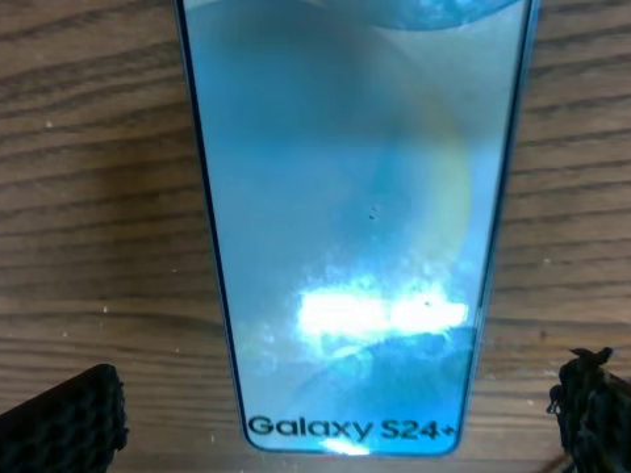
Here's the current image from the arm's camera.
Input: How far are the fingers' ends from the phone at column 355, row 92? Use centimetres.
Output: 6.7 centimeters
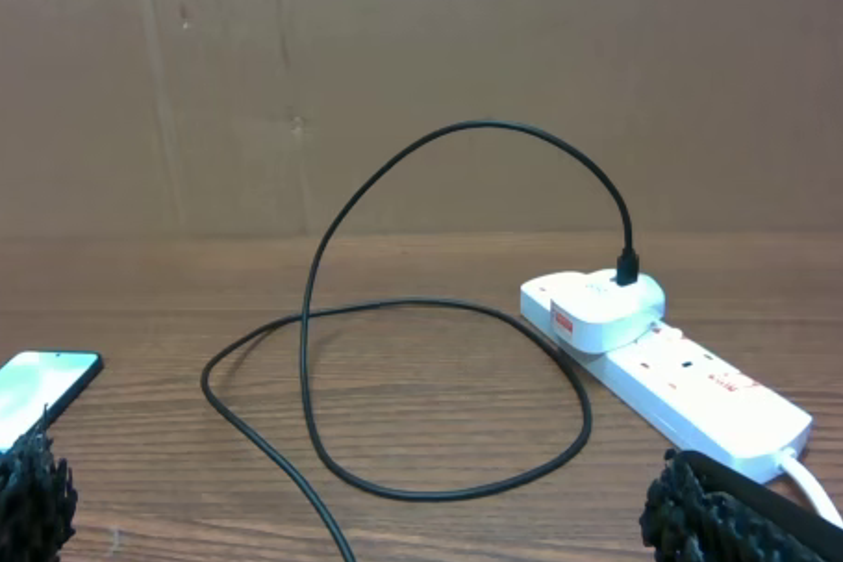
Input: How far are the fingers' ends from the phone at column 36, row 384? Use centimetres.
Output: 41.3 centimeters
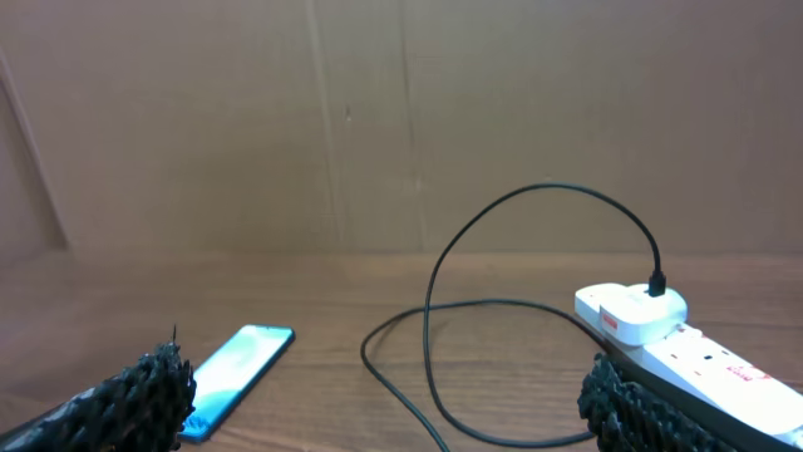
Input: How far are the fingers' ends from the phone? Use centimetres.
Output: 39.1 centimeters
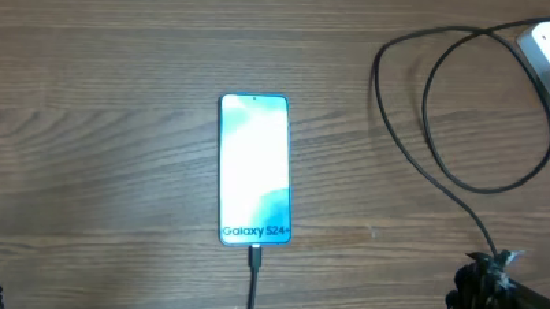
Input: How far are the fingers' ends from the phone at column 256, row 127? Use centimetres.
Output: 38.7 centimeters
